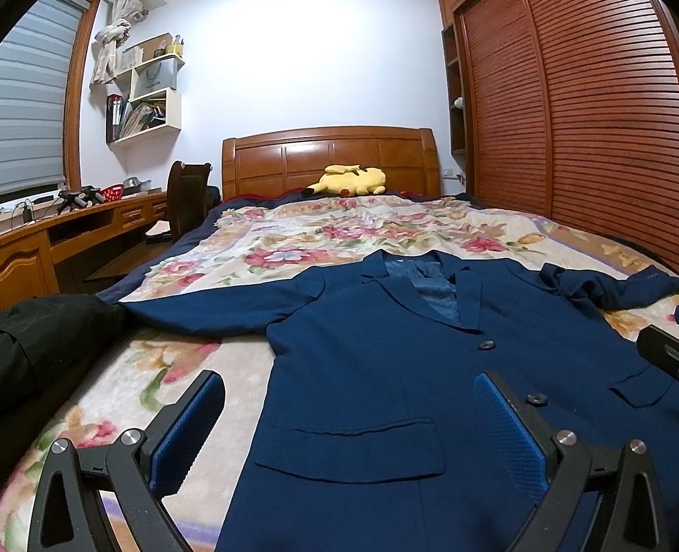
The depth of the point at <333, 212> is 5 ft.
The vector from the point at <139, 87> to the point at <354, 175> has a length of 6 ft.
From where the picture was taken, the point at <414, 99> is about 6 ft away.
